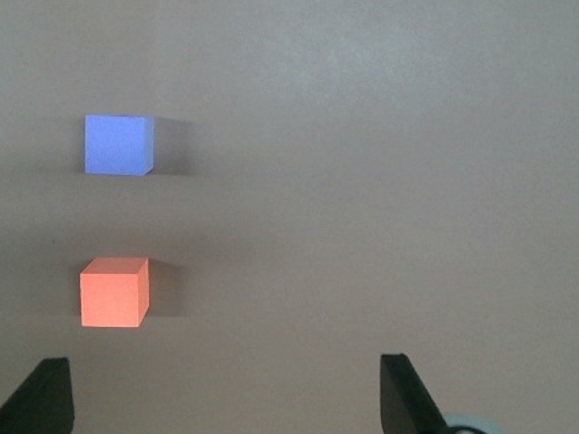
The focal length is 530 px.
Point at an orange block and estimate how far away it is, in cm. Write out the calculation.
Position in the image: (114, 284)
Edge pixels: (114, 258), (114, 326)
Size in the image = 326 - 258 = 68 px
True size ≈ 7.5 cm
Distance from the camera = focal length * true size / size in the image = 530 * 7.5 / 68 = 58.5 cm
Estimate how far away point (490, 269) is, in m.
0.623
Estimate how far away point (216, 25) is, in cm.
57.6
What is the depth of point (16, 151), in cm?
59.4
